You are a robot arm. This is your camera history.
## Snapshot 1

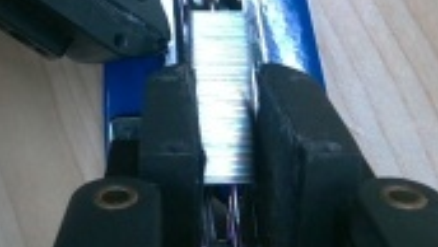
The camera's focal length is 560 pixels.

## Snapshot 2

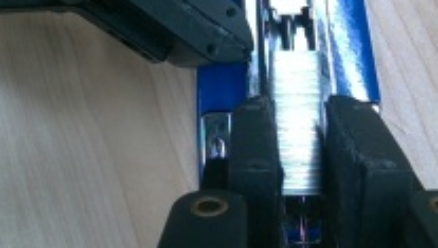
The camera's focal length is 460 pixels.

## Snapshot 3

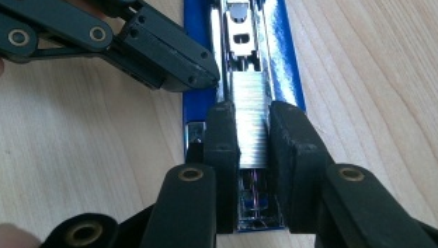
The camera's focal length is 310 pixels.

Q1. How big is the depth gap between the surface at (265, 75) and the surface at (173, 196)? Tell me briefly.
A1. Roughly 0.041 metres farther from the camera.

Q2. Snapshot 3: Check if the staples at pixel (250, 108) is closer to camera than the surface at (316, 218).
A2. no

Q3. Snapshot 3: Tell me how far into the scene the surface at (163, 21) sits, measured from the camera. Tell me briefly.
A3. Estimated at 0.110 metres.

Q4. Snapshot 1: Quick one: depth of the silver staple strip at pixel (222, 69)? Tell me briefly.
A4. Approximately 0.100 metres.

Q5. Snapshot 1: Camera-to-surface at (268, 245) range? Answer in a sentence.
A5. That's 0.098 metres.

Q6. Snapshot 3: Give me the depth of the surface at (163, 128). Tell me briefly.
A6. 0.149 metres.

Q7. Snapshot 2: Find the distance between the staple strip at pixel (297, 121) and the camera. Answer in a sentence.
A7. Its depth is about 0.096 metres.

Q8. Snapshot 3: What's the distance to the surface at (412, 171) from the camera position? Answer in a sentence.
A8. That's 0.142 metres.

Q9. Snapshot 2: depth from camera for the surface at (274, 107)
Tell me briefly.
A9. 0.095 metres, roughly.

